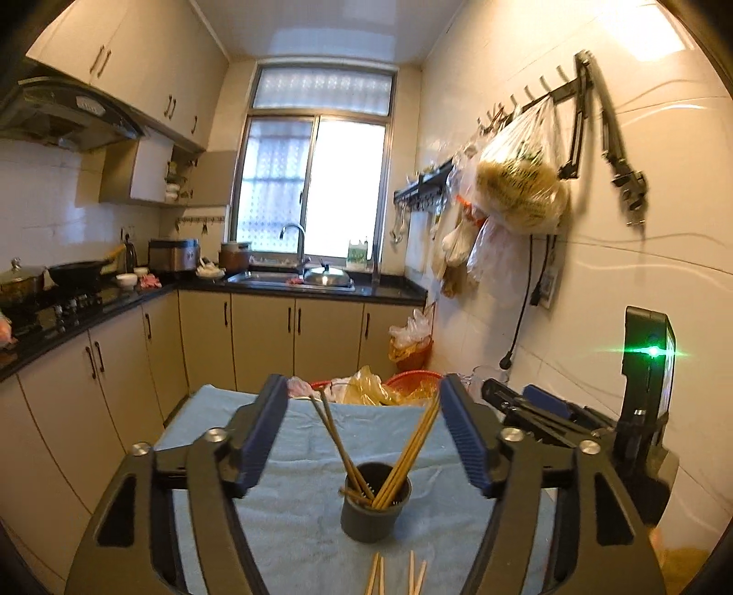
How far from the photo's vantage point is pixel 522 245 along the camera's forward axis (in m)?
0.66

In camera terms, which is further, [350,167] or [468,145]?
[350,167]

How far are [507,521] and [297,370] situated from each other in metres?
1.60

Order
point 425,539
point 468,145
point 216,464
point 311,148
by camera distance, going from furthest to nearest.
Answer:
point 311,148
point 468,145
point 425,539
point 216,464

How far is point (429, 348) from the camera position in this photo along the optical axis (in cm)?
136.6

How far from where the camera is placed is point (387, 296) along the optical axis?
59.67 inches

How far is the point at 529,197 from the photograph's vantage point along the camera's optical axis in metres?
0.50

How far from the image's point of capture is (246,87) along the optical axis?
157.2 cm

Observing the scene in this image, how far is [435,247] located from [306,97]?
1721mm

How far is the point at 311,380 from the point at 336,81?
229.2 centimetres

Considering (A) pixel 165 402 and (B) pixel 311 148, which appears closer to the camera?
(A) pixel 165 402

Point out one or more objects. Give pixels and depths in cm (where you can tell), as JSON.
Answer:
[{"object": "light blue towel", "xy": [302, 457], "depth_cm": 43.4}, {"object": "black counter", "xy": [114, 301]}, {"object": "dark grey cup", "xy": [374, 508], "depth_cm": 25.7}]

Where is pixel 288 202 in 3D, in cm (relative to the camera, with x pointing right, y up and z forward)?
(-57.3, 77.8, 198.6)

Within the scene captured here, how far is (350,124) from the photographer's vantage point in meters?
1.86

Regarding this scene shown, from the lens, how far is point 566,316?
20.69 inches

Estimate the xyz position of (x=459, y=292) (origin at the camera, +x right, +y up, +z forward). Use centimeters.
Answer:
(39.1, 5.0, 111.0)

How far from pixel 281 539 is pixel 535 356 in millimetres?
683

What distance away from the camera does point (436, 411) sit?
0.32m
